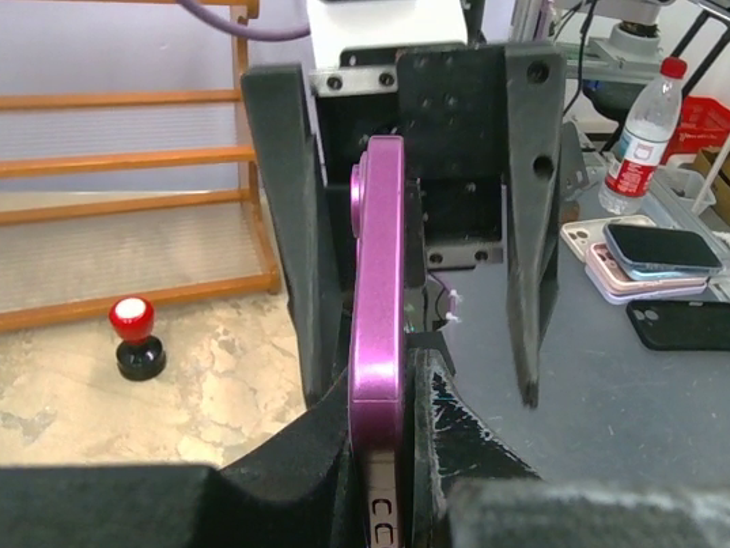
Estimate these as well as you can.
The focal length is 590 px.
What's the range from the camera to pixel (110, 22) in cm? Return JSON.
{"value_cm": 70.1}
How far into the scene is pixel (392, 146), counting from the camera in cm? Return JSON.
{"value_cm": 11.7}
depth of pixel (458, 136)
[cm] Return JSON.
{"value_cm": 21.9}
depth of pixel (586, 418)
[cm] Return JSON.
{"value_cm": 55.7}
